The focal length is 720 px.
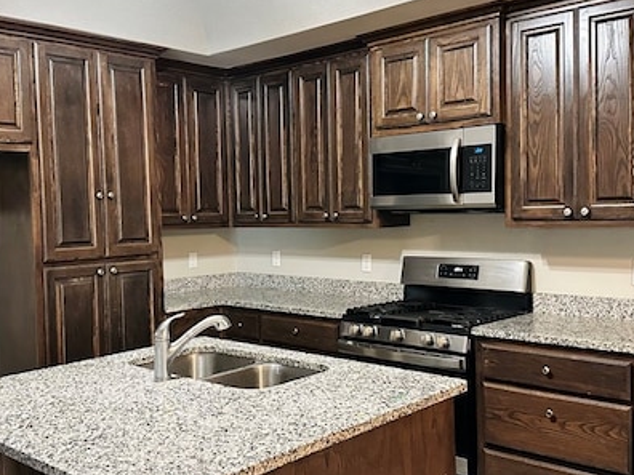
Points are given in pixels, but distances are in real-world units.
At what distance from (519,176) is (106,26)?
2.23 m

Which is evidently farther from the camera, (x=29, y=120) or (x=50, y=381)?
(x=29, y=120)

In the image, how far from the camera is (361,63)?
397 centimetres

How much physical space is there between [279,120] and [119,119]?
3.25 ft

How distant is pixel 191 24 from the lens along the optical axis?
410 cm

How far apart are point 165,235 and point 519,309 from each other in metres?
2.30

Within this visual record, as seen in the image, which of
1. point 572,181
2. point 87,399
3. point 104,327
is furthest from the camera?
point 104,327

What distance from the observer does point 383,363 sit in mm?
3496

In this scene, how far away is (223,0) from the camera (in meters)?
3.90

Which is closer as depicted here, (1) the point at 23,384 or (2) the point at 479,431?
(1) the point at 23,384

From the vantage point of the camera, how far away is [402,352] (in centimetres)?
341

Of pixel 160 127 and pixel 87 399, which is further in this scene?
pixel 160 127

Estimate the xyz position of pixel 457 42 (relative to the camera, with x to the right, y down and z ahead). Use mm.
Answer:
(666, -932, 3457)

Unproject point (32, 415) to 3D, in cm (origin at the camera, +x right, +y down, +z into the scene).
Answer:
(-79, 49, 197)

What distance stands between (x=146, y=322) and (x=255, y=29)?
173 cm

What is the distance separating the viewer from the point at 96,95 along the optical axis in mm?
3787

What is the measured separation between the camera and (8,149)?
3436 mm

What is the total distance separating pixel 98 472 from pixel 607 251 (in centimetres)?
265

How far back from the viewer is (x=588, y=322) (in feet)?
11.0

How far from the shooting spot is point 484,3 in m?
3.33

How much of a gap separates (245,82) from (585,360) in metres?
2.71

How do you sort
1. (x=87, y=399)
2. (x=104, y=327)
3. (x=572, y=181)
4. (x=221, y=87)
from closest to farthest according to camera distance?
(x=87, y=399) < (x=572, y=181) < (x=104, y=327) < (x=221, y=87)

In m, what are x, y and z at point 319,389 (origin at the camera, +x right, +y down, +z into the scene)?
(0.01, 0.46, 2.16)
